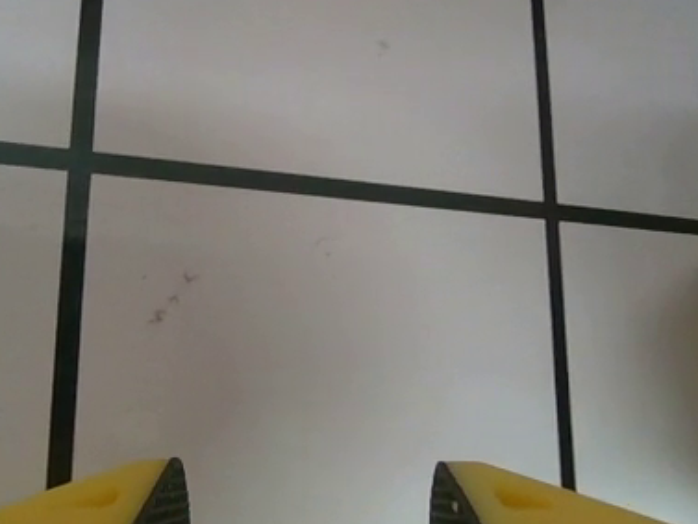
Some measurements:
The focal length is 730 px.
### For this image, determine the depth of the spot at (106, 60).
approximately 12.7 centimeters

### Does the spot at (545, 141) appear closer to the camera than the spot at (86, 302) in this picture?
nope

### How much greater is the camera distance to the spot at (654, 156) than to the spot at (124, 460)?
approximately 6.1 centimeters

